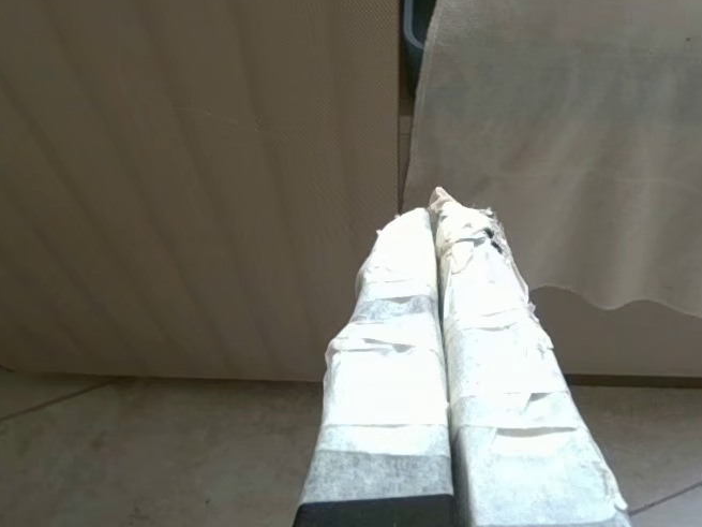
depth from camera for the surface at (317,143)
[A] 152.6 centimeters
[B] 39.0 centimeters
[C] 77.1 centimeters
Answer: [B]
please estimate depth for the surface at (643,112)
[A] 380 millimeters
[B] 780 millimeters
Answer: [A]
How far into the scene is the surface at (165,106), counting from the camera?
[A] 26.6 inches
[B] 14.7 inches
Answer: [B]
